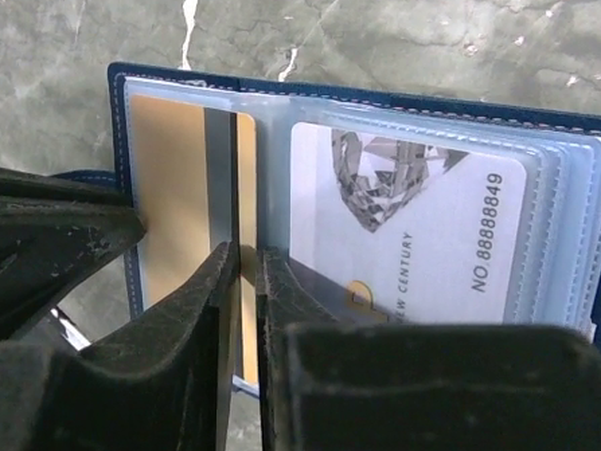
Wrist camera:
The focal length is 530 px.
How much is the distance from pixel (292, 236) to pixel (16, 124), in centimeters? The distance of pixel (292, 236) from pixel (16, 124) is about 14.9 centimeters.
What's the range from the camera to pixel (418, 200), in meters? Looking through the camera, pixel (418, 200) is about 0.119 meters away.
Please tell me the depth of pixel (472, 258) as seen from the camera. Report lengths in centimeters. Pixel (472, 258) lies at roughly 11.6 centimeters from the camera.
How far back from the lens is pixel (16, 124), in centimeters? Measured from the camera, pixel (16, 124) is 21.8 centimeters away.
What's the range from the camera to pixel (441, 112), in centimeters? From the lens, pixel (441, 112) is about 11.8 centimeters away.
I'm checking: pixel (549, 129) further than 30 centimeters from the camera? no
